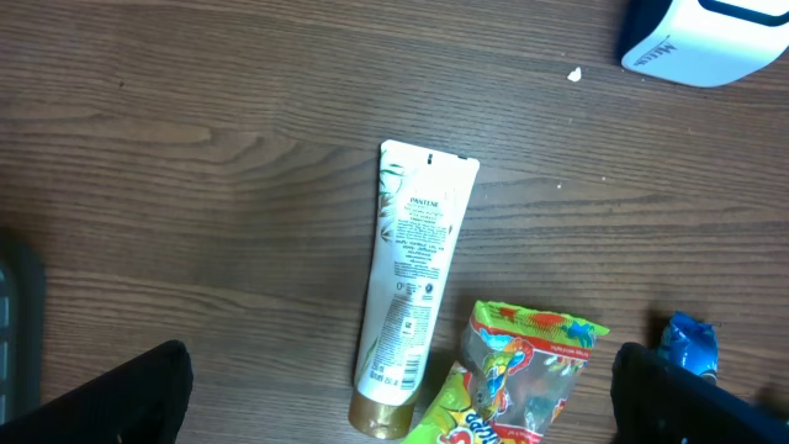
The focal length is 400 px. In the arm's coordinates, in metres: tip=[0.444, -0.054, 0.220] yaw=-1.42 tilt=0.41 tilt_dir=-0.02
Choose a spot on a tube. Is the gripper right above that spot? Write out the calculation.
Tube: pixel (425, 184)
Going straight down, the gripper lands at: (373, 252)
Offset right in the image ≈ 0.038 m
Offset up in the image ≈ 0.053 m
Image right, in the arm's axes = (cos(yaw), sin(yaw)) = (cos(-1.42), sin(-1.42)) = (0.150, -0.989)
Image up, in the arm's axes = (-sin(yaw), cos(yaw)) = (0.989, 0.150)
Move = offset right × image right + offset up × image up = 0.038 × (0.150, -0.989) + 0.053 × (0.989, 0.150) = (0.058, -0.030) m
Goal = tip + move = (0.444, -0.054) + (0.058, -0.030) = (0.502, -0.084) m
Length of the move = √(0.058² + (-0.030)²) = 0.065 m
Lined up (within 0.02 m)? 0.065 ≥ 0.02, so no
